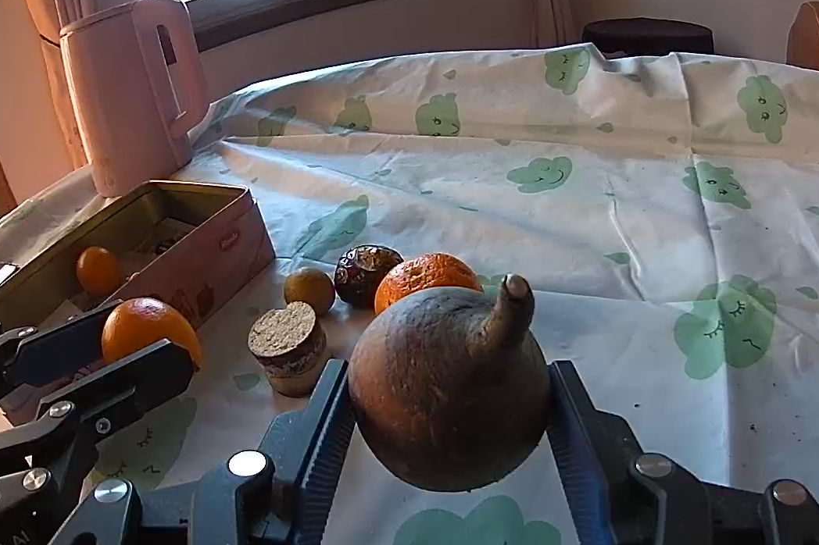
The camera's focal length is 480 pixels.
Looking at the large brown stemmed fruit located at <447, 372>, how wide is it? Around 4.3 cm.
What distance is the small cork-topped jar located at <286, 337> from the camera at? Around 18.4 cm.
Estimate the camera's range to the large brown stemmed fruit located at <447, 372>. Around 9.3 cm.
